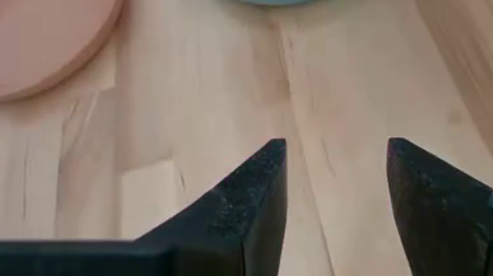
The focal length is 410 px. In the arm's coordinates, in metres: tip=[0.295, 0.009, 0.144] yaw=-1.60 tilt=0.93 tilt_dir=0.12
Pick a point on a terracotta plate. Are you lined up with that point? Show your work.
Terracotta plate: at (27, 24)
Spot straight below the gripper: (375, 250)
Gap right in the image: about -0.305 m
Gap up in the image: about 0.208 m
Image right, in the arm's axes = (cos(yaw), sin(yaw)) = (cos(-1.60), sin(-1.60)) = (-0.029, -1.000)
Image up, in the arm's axes = (-sin(yaw), cos(yaw)) = (1.000, -0.029)
Move = gap right * image right + gap up * image up = -0.305 * (-0.029, -1.000) + 0.208 * (1.000, -0.029) = (0.217, 0.299) m
New position = tip + move = (0.295, 0.009) + (0.217, 0.299) = (0.512, 0.308) m
Distance to move = sqrt(0.217^2 + 0.299^2) = 0.369 m
Lined up (within 0.02 m)? 0.369 >= 0.02, so no
